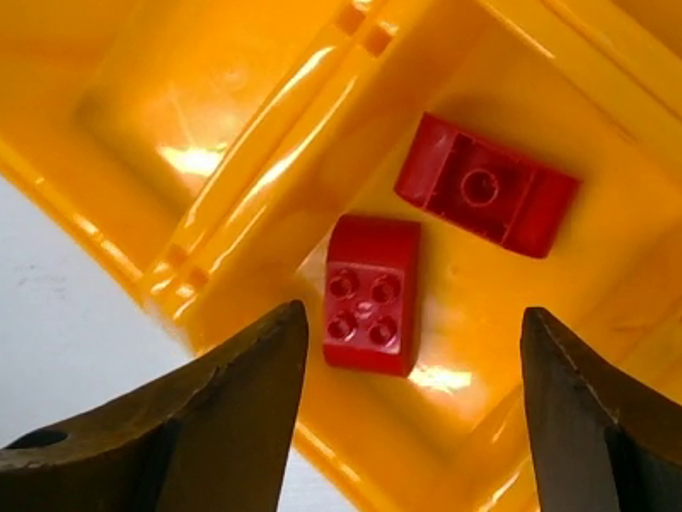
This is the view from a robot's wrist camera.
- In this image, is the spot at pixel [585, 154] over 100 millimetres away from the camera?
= Yes.
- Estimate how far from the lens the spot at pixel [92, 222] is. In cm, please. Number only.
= 26.2
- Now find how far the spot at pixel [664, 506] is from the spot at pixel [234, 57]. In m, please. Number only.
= 0.252
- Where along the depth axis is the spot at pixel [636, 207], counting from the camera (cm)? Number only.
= 23.1
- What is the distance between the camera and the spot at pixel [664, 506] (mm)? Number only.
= 52
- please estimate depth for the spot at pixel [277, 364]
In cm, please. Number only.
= 12.8
